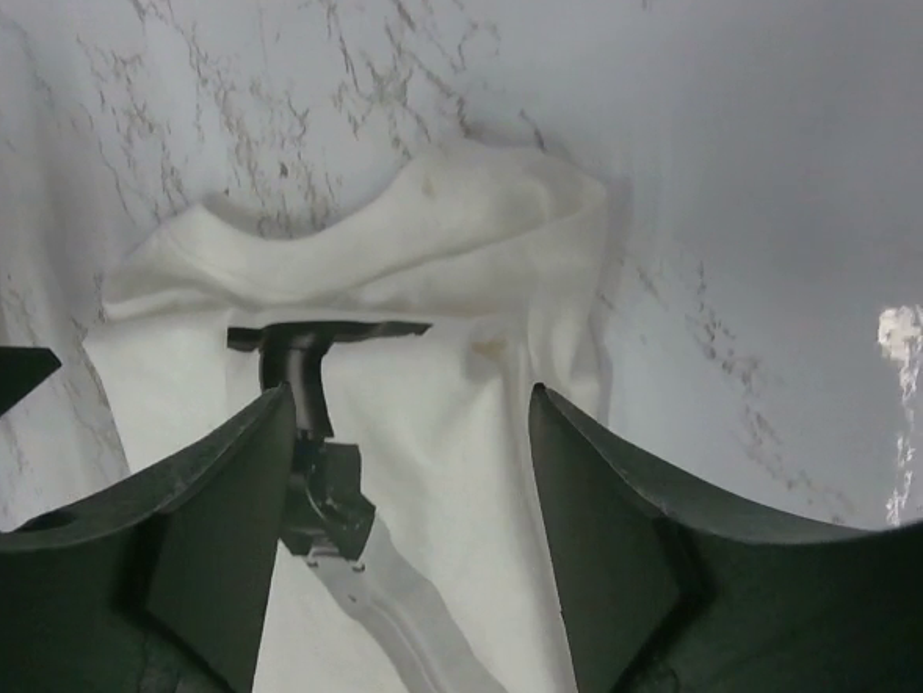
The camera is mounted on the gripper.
How far do I need to slide sideways to line up with the white fabric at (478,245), in centimetres? -> Right: 2.2 cm
Ignoring left-right and up-down, how far ahead of the fingers along the tool axis is the white fabric, in centimetres? -> 6.9 cm
